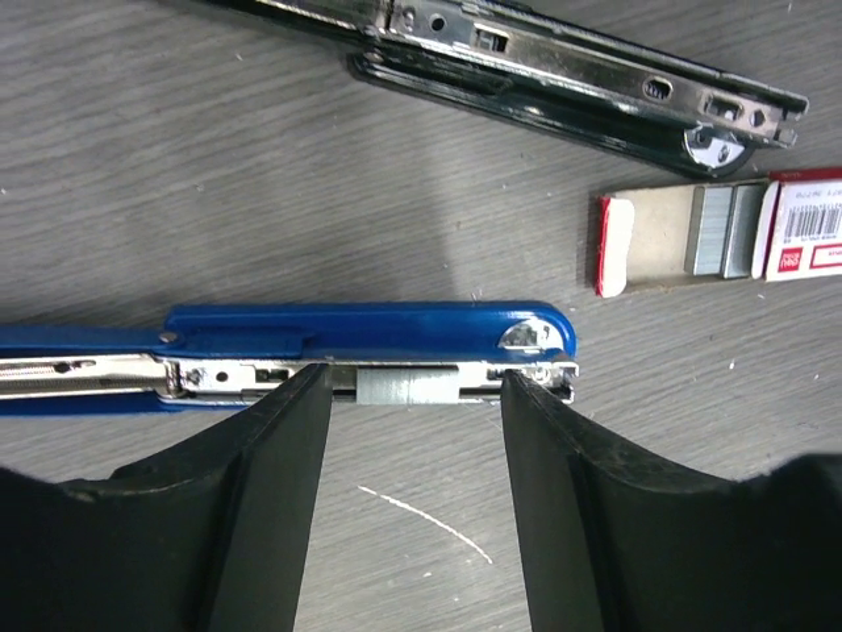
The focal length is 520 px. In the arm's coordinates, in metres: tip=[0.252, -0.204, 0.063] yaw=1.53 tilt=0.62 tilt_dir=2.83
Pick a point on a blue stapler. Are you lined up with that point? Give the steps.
Blue stapler: at (404, 354)
Going straight down, the gripper lands at: (401, 349)
Offset right in the image ≈ 0.001 m
Offset up in the image ≈ -0.002 m
Image right, in the arm's axes = (cos(yaw), sin(yaw)) = (cos(1.53), sin(1.53)) = (0.041, 0.999)
Image up, in the arm's axes = (-sin(yaw), cos(yaw)) = (-0.999, 0.041)
Move = offset right · image right + offset up · image up = 0.001 · (0.041, 0.999) + (-0.002) · (-0.999, 0.041) = (0.002, 0.001) m
Goal = tip + move = (0.252, -0.204) + (0.002, 0.001) = (0.254, -0.203) m
Length of the move = √(0.002² + 0.001²) = 0.002 m
Lined up (within 0.02 m)? 0.002 < 0.02, so yes
